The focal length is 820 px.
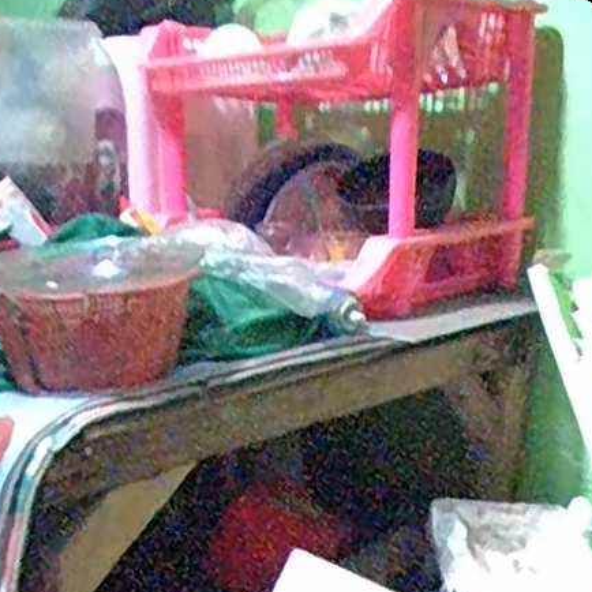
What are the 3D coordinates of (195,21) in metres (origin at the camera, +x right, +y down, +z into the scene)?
(-0.149, -0.407, 1.227)

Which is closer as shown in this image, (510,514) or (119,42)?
(510,514)

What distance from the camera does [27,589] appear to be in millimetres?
665

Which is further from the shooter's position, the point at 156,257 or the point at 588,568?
the point at 588,568

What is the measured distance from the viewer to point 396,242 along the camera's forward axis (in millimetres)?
908

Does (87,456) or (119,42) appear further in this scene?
(119,42)

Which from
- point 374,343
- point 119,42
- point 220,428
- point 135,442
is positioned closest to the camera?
point 135,442

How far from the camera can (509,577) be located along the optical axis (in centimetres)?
92.5

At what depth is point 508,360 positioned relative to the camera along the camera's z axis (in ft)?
3.520

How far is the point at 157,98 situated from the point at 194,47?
103 mm

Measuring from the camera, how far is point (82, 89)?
114.8 cm

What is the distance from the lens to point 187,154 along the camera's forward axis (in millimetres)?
1197

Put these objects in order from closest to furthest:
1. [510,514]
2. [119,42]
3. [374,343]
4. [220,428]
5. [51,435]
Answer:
[51,435] < [220,428] < [374,343] < [510,514] < [119,42]

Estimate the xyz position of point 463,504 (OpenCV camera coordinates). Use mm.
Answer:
(207, 258, 1016)

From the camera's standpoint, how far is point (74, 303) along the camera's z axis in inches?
25.26

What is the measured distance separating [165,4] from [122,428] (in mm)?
736

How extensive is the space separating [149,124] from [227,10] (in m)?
0.252

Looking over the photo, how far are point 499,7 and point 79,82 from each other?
0.564 m

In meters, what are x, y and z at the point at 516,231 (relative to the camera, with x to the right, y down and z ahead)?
(0.279, -0.082, 1.054)

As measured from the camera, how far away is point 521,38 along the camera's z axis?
1.021 metres

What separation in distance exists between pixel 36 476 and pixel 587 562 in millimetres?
676

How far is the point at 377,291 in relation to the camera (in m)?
0.912

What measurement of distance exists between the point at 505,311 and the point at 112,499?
575 millimetres
